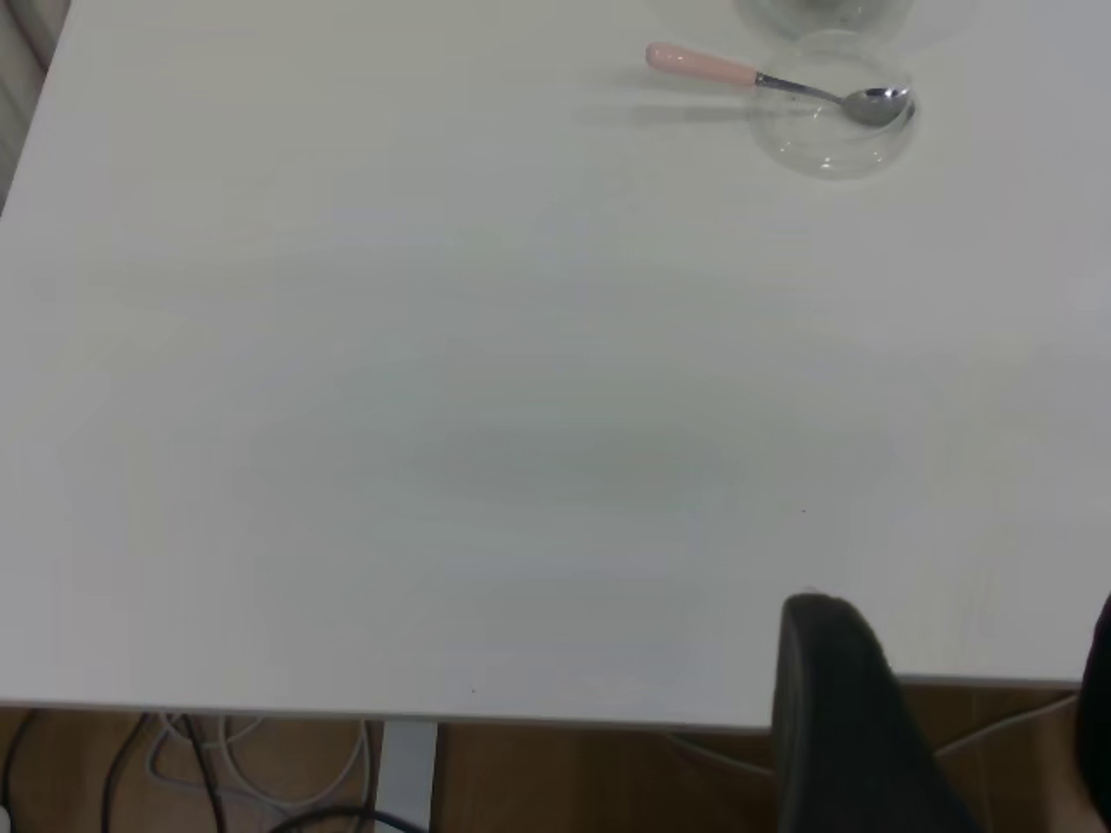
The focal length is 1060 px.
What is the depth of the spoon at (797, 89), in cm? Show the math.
True size ≈ 14.2 cm
Endpoints: (648, 61), (902, 110)
Size in pixels = √((902 − 648)² + (110 − 61)²) = 259 px
Depth = focal length × true size ÷ size in pixels = 1060 × 14.2 ÷ 259 = 58.1 cm
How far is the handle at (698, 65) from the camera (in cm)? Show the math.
True size ≈ 6.3 cm
Endpoints: (645, 52), (755, 79)
Size in pixels = √((755 − 645)² + (79 − 52)²) = 113 px
Depth = focal length × true size ÷ size in pixels = 1060 × 6.3 ÷ 113 = 59.1 cm
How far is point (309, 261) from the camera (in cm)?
54.9
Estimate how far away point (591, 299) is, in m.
0.538
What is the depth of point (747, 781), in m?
1.157
